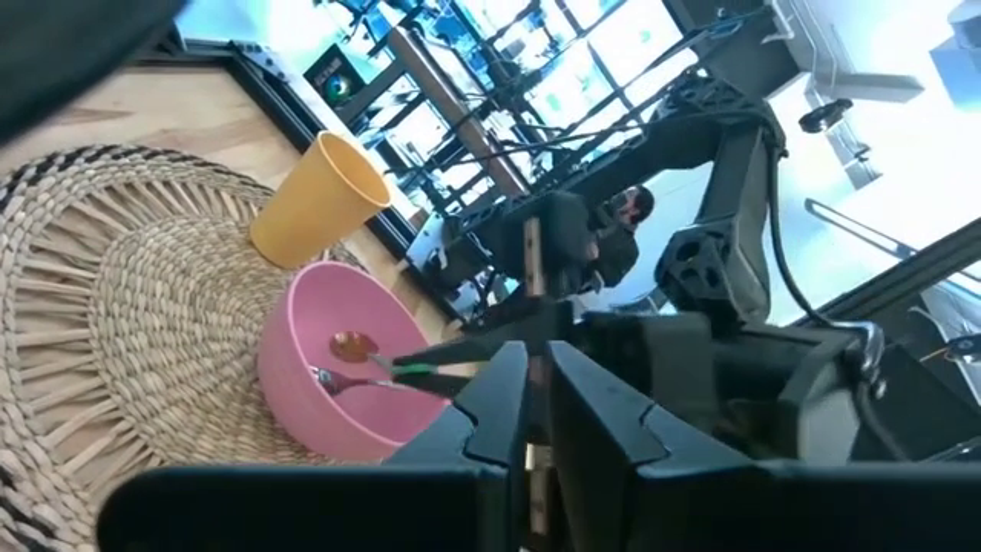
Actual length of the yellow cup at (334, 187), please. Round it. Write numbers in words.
thirteen centimetres
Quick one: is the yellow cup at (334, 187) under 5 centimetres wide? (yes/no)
no
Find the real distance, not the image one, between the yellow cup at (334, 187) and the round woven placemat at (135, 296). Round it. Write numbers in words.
sixteen centimetres
